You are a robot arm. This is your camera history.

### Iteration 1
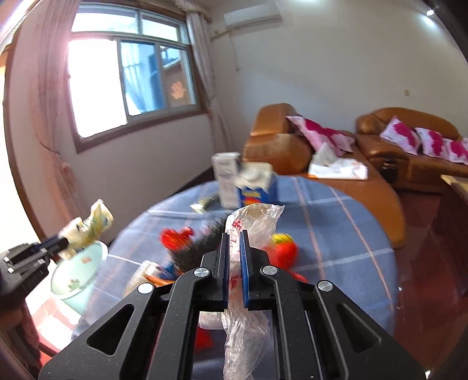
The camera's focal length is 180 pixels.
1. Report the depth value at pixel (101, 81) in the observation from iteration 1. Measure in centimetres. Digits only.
102.3
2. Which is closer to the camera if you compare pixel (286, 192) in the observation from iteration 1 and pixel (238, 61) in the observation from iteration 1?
pixel (286, 192) in the observation from iteration 1

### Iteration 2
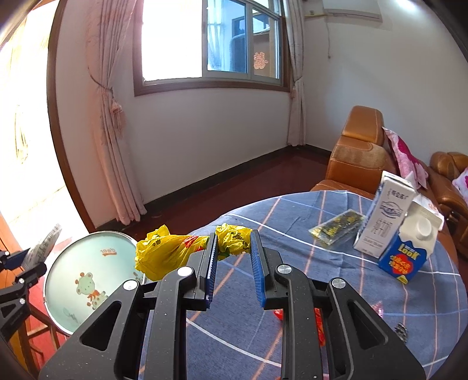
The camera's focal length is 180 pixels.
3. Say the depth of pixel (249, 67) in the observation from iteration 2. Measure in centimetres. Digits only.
148.7
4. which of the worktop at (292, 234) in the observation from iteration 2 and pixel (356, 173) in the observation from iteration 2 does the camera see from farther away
pixel (356, 173) in the observation from iteration 2
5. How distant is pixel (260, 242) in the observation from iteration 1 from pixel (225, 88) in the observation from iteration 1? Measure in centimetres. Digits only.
279.9
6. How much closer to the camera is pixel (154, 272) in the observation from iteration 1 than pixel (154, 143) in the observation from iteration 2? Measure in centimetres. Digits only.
86.4
